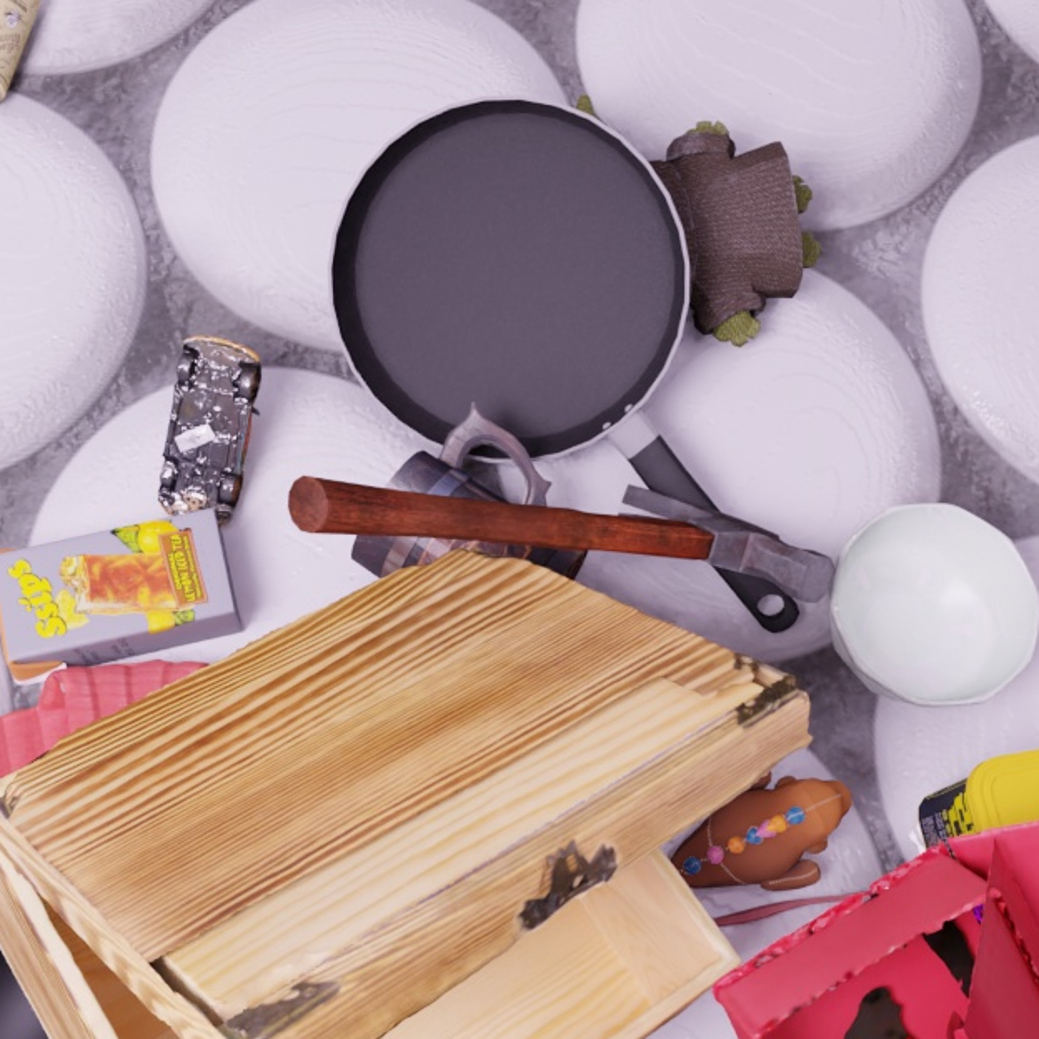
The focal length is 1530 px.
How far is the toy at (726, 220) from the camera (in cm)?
91.9
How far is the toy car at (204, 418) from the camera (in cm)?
87.4
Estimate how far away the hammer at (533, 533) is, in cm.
75.3
